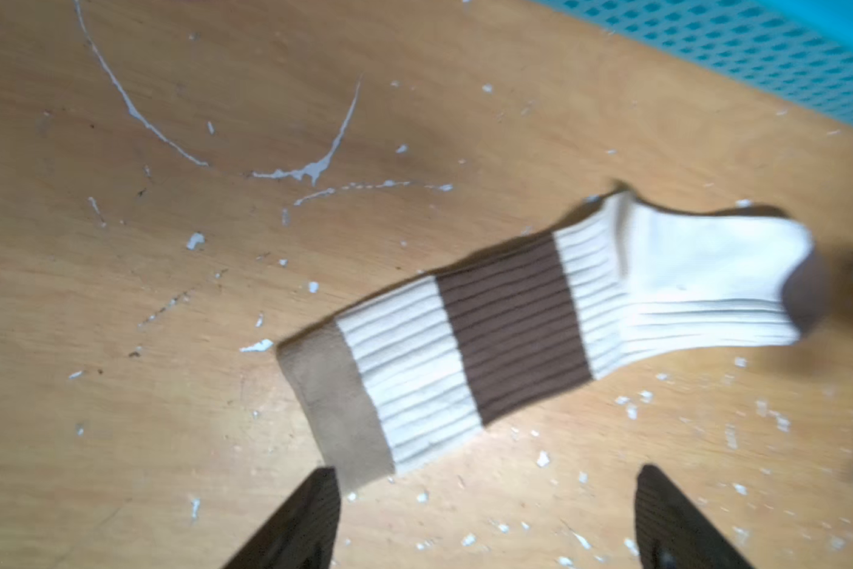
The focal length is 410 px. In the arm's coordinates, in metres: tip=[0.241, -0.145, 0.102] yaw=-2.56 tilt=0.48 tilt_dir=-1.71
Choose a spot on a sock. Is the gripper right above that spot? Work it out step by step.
Sock: pixel (492, 334)
Spot straight below the gripper: (403, 348)
Error right in the image: about 0.043 m
Error up in the image: about 0.002 m
Image right, in the arm's axes = (cos(yaw), sin(yaw)) = (cos(-2.56), sin(-2.56)) = (-0.836, -0.549)
Image up, in the arm's axes = (-sin(yaw), cos(yaw)) = (0.549, -0.836)
Move = error right * image right + error up * image up = 0.043 * (-0.836, -0.549) + 0.002 * (0.549, -0.836) = (-0.035, -0.025) m
Target = tip + move = (0.241, -0.145) + (-0.035, -0.025) = (0.206, -0.170) m
Distance to move = sqrt((-0.035)^2 + (-0.025)^2) = 0.043 m
Lined up (within 0.02 m)? 0.043 >= 0.02, so no
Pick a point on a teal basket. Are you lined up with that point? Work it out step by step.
Teal basket: pixel (699, 3)
Spot straight below the gripper: (403, 348)
Error right in the image: about 0.089 m
Error up in the image: about 0.123 m
Image right, in the arm's axes = (cos(yaw), sin(yaw)) = (cos(-2.56), sin(-2.56)) = (-0.836, -0.549)
Image up, in the arm's axes = (-sin(yaw), cos(yaw)) = (0.549, -0.836)
Move = error right * image right + error up * image up = 0.089 * (-0.836, -0.549) + 0.123 * (0.549, -0.836) = (-0.007, -0.152) m
Target = tip + move = (0.241, -0.145) + (-0.007, -0.152) = (0.234, -0.297) m
Distance to move = sqrt((-0.007)^2 + (-0.152)^2) = 0.152 m
Lined up (within 0.02 m)? 0.152 >= 0.02, so no
